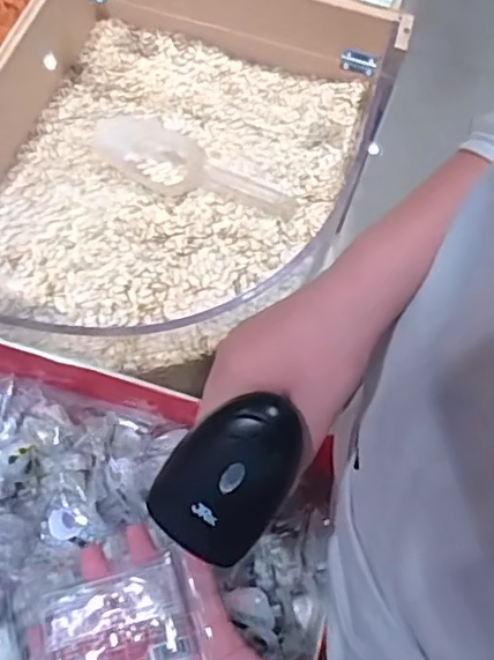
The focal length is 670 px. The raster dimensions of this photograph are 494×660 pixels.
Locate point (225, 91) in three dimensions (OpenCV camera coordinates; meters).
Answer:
(-0.027, -0.310, 0.845)

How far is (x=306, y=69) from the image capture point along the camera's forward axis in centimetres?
84.5

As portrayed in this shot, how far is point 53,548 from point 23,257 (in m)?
0.314

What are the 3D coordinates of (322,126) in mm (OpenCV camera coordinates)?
(95, -256, 812)

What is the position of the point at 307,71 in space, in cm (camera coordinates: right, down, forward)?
(8.0, -34.1, 84.9)

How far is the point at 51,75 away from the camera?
0.833m

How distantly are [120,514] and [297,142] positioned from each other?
1.549 ft

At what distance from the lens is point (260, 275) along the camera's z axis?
2.353 feet

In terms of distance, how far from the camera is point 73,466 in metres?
0.593

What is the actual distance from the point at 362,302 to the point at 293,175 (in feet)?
1.423

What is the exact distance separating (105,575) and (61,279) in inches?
15.00

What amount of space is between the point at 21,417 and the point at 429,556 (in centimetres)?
39.1

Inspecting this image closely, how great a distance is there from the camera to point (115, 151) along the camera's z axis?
2.613 feet

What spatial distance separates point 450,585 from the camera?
33.9 cm

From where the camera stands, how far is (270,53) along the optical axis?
82.3cm

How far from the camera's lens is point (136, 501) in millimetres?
552

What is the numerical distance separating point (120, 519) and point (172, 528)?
23.5 centimetres

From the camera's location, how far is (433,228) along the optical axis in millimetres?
392
